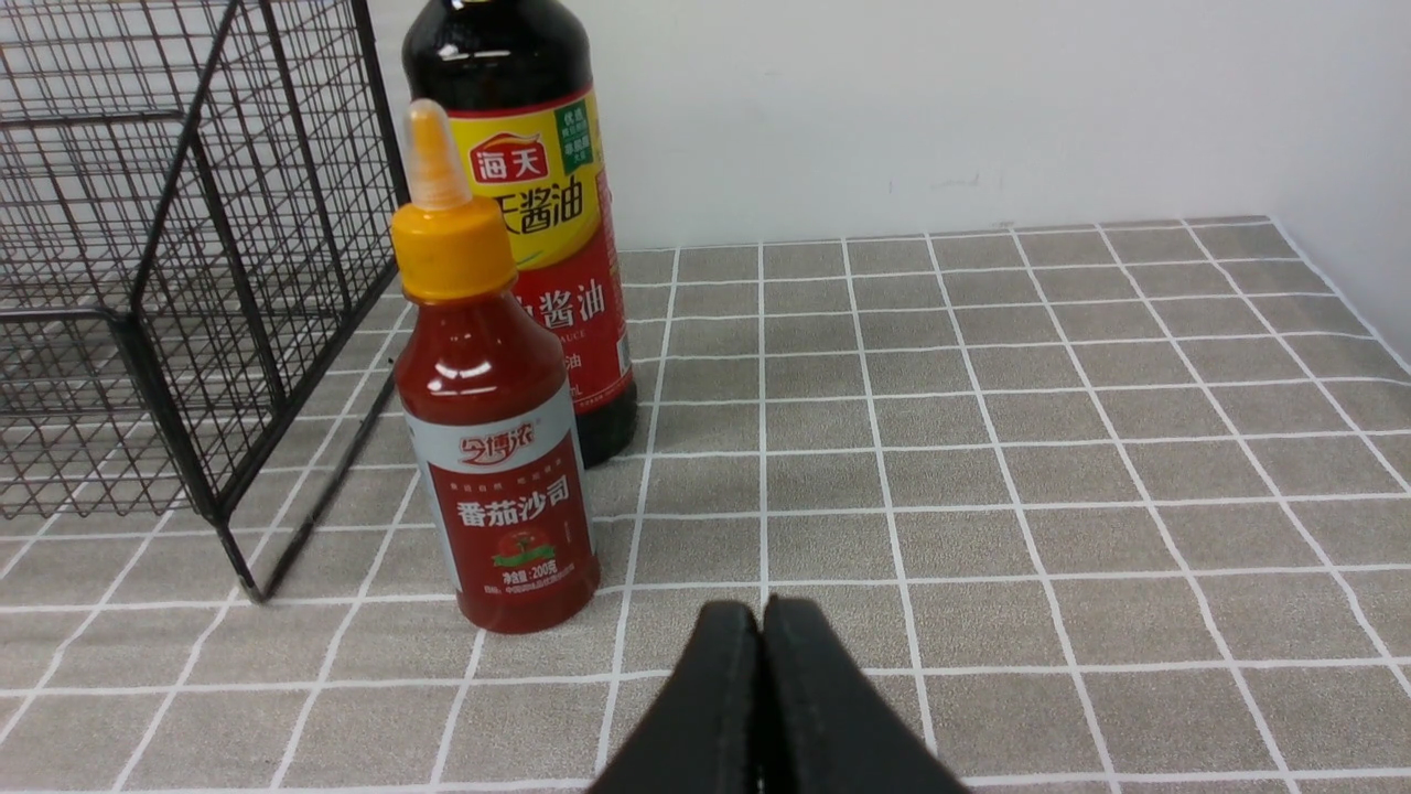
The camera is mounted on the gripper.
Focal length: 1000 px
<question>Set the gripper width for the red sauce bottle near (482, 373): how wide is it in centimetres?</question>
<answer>4.9</answer>
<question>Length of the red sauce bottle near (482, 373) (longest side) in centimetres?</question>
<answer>17.3</answer>
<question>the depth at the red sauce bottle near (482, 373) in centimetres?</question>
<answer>28.9</answer>
